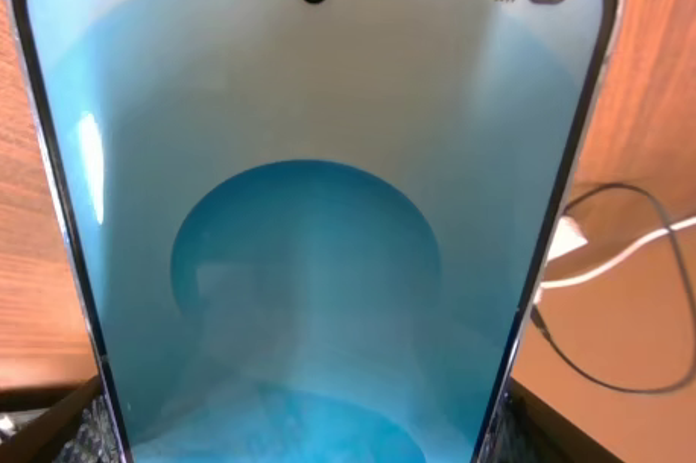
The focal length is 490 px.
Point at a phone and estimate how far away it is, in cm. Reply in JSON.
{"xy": [312, 110], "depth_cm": 6.3}
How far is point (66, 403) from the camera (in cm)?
7.8
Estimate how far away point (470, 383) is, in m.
0.08
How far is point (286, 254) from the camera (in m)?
0.07
